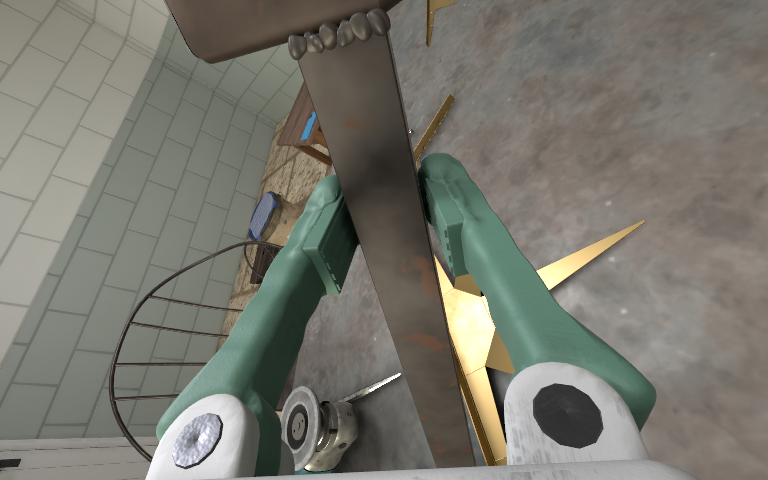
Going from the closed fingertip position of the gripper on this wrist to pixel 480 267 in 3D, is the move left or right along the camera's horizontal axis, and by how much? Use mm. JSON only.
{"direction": "right", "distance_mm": 23}

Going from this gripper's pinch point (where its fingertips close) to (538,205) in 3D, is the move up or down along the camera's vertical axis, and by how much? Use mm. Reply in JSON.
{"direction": "up", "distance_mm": 25}

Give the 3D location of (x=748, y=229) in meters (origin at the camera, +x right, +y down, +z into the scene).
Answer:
(0.292, -0.008, 0.271)

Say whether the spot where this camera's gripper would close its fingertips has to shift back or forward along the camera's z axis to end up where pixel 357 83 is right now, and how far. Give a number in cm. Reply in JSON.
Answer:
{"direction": "back", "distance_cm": 4.2}

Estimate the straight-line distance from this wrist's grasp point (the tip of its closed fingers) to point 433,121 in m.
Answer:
0.510

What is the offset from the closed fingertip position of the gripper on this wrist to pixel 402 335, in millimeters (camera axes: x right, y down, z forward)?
(6, 59, 15)

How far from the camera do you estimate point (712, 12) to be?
342mm

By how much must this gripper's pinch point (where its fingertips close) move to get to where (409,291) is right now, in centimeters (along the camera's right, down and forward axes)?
(0.8, 3.7, 0.0)

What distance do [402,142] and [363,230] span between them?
34 mm

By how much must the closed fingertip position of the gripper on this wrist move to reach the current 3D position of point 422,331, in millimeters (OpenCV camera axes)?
(14, 57, 13)

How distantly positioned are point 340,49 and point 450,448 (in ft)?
0.712

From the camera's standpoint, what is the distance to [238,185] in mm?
3331

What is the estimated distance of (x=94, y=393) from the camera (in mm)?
2288

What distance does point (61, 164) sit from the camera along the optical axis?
8.034ft

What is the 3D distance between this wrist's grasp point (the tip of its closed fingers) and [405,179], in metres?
0.027

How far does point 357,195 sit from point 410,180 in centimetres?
1.8

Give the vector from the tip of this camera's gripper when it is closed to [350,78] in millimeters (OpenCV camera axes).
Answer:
(-12, -27, -42)

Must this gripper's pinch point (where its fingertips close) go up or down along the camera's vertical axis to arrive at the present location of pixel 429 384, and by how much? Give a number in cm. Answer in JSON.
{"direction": "down", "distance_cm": 8.9}

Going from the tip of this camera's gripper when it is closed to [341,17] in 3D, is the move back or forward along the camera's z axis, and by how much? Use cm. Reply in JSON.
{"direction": "back", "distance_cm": 5.0}

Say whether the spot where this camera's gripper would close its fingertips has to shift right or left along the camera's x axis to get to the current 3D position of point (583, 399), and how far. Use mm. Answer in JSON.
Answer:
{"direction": "right", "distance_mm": 28}
